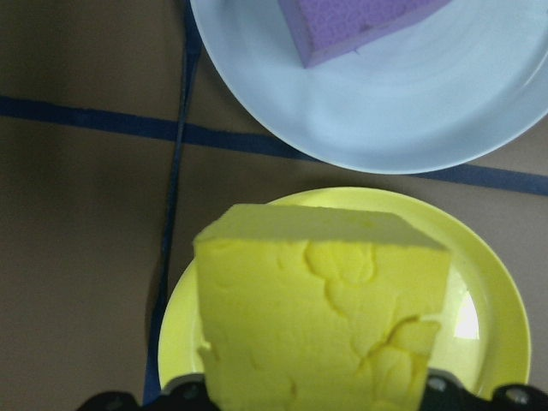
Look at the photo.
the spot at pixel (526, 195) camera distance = 0.21 m
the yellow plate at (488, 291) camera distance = 0.21 m
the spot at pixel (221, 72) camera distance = 0.19 m
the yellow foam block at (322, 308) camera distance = 0.09 m
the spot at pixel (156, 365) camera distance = 0.23 m
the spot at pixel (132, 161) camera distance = 0.21 m
